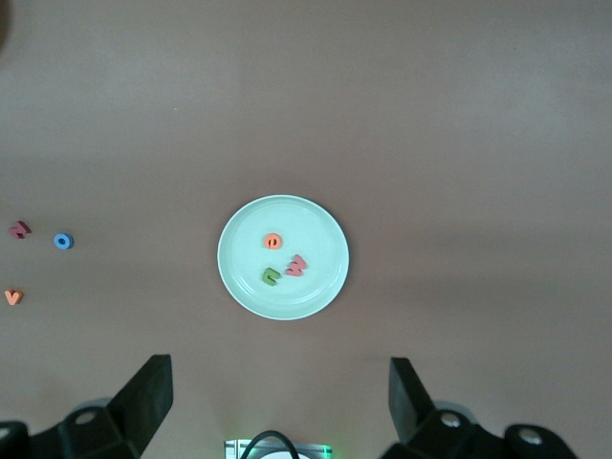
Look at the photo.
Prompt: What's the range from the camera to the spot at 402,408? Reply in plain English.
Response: That's 0.127 meters.

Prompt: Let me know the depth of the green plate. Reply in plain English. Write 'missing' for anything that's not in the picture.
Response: Roughly 0.587 meters from the viewpoint.

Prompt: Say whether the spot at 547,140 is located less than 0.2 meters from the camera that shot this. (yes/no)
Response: no

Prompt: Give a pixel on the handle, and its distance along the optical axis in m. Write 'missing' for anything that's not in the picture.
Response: missing

